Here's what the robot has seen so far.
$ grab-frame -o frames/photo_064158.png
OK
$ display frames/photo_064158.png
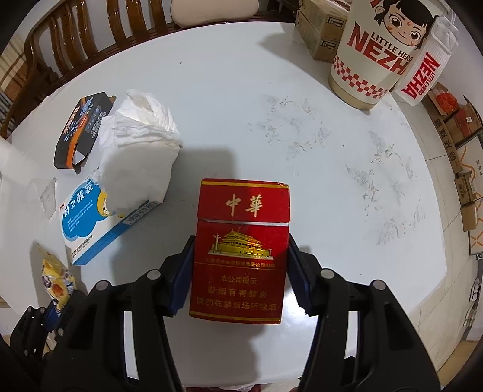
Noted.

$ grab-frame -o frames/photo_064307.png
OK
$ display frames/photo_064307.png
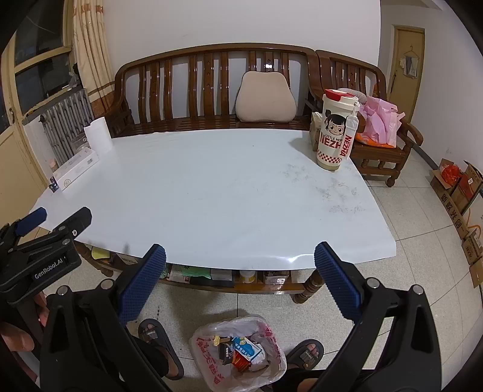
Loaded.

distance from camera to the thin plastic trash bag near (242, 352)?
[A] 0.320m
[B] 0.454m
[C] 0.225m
[B] 0.454m
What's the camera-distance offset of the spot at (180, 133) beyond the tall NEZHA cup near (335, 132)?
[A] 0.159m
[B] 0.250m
[B] 0.250m
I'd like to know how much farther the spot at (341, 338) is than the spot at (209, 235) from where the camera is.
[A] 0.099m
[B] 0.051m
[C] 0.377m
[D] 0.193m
[D] 0.193m
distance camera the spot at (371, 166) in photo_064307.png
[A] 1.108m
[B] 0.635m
[A] 1.108m
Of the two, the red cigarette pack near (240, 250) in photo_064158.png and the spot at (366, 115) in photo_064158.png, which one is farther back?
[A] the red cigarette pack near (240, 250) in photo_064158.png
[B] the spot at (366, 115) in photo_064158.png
[B] the spot at (366, 115) in photo_064158.png
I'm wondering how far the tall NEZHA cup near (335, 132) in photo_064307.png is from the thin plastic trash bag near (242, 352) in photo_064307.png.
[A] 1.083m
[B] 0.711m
[B] 0.711m
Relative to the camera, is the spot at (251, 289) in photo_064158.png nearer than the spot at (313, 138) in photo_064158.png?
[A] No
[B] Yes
[B] Yes
